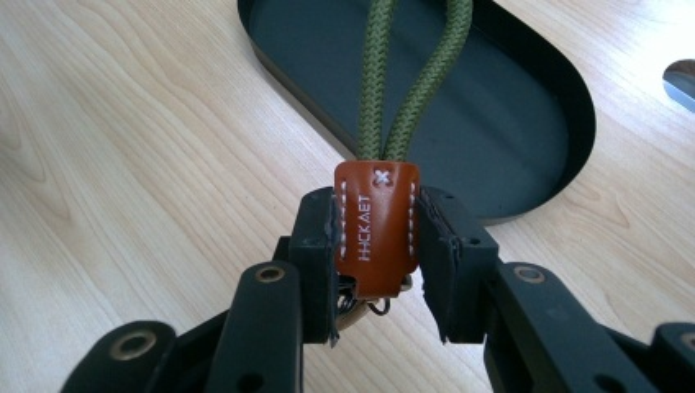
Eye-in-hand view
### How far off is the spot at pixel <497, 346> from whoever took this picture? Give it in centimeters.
7.1

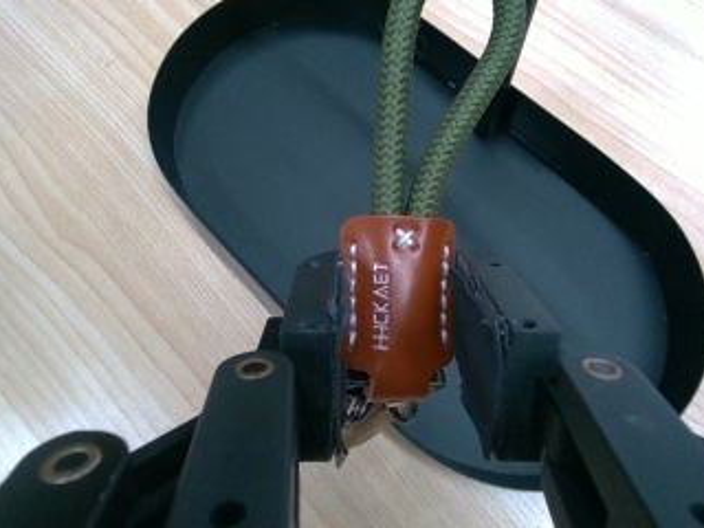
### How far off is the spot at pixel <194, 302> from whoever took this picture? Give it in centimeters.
24.4

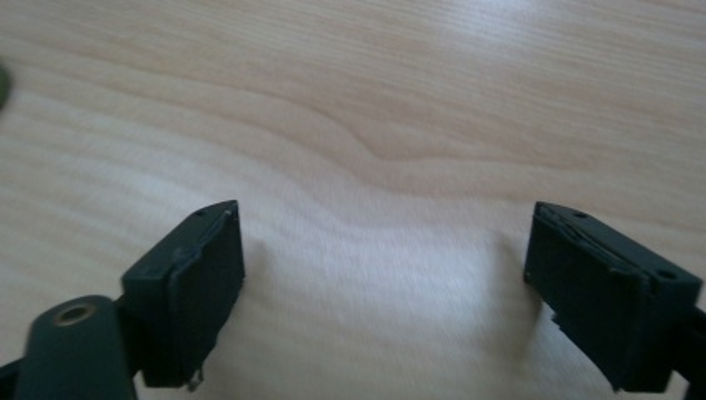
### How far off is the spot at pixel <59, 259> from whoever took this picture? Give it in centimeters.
10.9

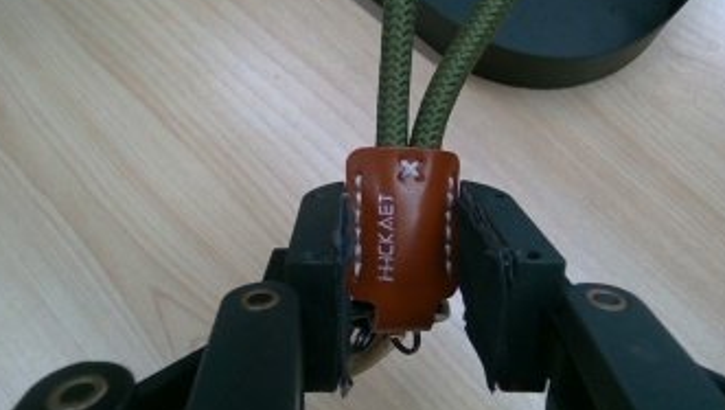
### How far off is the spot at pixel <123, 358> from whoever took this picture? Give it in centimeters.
21.3

